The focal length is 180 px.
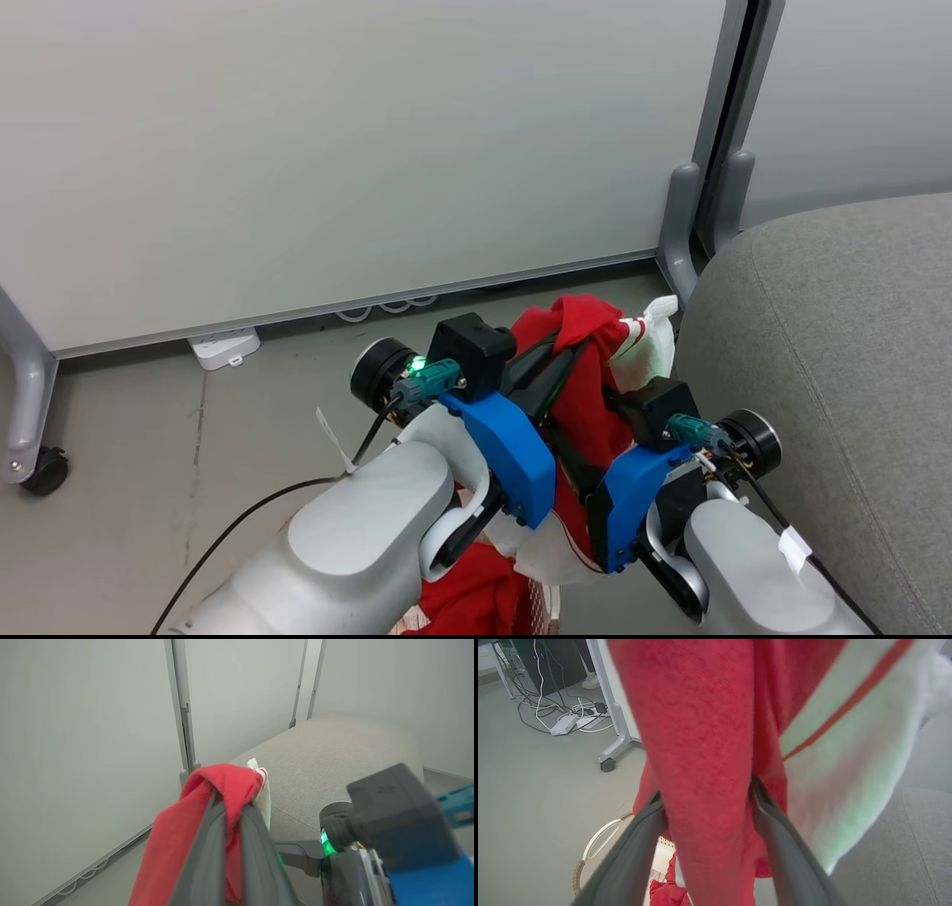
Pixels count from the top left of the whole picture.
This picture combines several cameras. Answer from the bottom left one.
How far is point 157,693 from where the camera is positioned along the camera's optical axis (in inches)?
22.92

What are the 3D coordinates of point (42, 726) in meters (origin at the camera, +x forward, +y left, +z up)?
(0.390, 0.438, 0.091)

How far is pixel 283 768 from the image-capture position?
1.758ft

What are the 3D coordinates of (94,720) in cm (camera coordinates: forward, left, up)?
(46.8, 37.3, 12.0)

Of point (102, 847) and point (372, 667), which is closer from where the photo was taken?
point (102, 847)

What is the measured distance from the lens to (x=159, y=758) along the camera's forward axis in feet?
2.174

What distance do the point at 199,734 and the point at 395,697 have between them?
1164 mm

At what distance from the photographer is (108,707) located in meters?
0.486

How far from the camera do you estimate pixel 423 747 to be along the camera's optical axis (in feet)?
3.385

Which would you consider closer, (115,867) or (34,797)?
(34,797)

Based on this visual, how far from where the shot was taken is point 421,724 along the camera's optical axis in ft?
3.284

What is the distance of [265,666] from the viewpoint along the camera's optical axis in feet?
3.279

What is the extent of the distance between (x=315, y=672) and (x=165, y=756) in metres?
1.245

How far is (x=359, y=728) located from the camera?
0.865m

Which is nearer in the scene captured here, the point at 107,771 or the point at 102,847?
the point at 107,771

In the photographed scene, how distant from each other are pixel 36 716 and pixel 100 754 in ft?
0.529

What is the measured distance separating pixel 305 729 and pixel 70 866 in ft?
3.307
